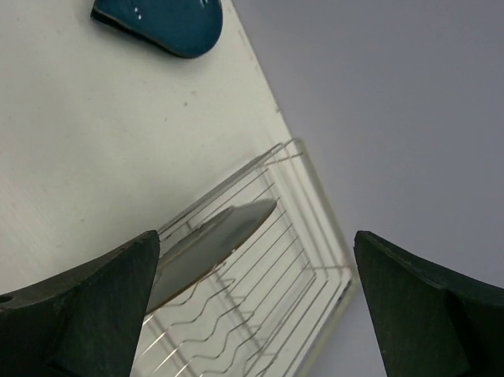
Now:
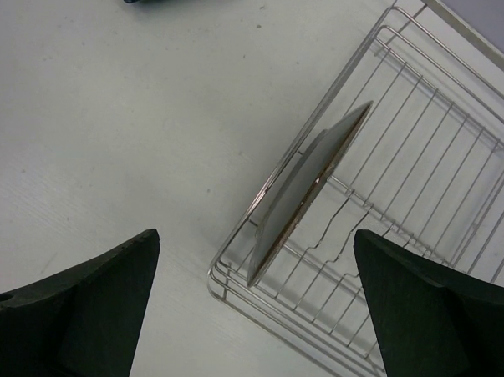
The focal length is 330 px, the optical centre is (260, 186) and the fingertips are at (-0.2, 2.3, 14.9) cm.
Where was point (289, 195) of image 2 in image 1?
[197, 255]
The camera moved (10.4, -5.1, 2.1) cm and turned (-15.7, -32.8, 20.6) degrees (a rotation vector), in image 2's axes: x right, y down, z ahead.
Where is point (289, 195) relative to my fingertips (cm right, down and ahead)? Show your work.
Same point in image 1: (197, 255)
Lens distortion: small
With the camera's turn undone = (197, 255) rotated by (15.7, 32.8, -20.6) degrees = (403, 147)
Parallax in x = 403 − 289 = 114 px
Pixels from centre = 403 − 260 = 143 px
Depth = (focal length × move right − pixels from centre × move ahead) ÷ parallax = (330 × 10.4 − 143 × 2.1) ÷ 114 = (3432 − 300.3) ÷ 114 = 3131.7 ÷ 114 = 27.5 cm
Right of the camera = (x − centre x) × depth ÷ focal length = (289 − 260) × 27.5 ÷ 330 = 2.4 cm
Down from the camera = (y − centre y) × depth ÷ focal length = (195 − 186) × 27.5 ÷ 330 = 0.8 cm
Offset = (right, down, depth) − fingertips = (2.4, 0.8, 27.5) − (-0.2, 2.3, 14.9) = (2.6, -1.5, 12.6) cm
Between the fingers? no
